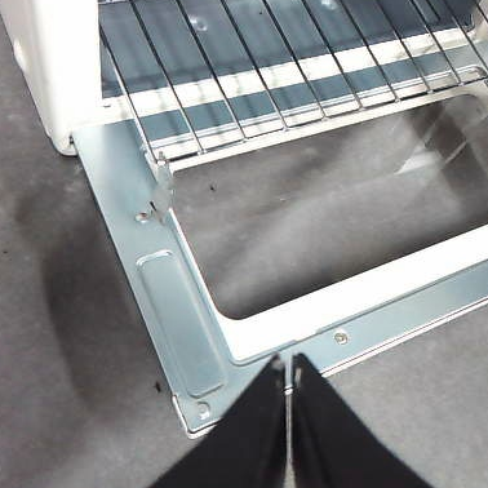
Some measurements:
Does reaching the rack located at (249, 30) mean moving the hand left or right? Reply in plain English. In the photo, the rack is found to the left of the gripper.
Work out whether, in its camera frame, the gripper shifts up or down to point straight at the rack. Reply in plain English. In the wrist camera image, pointing straight at the rack requires the gripper to move up.
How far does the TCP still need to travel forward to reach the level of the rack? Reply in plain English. To be level with the rack, the gripper must still advance 28.3 centimeters.
